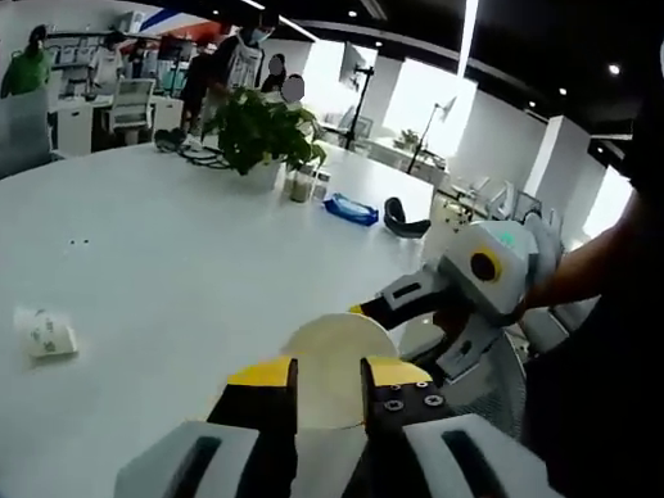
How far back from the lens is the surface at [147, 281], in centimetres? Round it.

38

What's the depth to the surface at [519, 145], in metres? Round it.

4.29

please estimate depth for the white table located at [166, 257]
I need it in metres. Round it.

0.44

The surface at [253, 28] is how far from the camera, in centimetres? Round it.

117

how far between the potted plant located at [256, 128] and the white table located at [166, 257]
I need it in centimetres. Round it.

42

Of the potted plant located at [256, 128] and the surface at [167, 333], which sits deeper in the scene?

potted plant located at [256, 128]

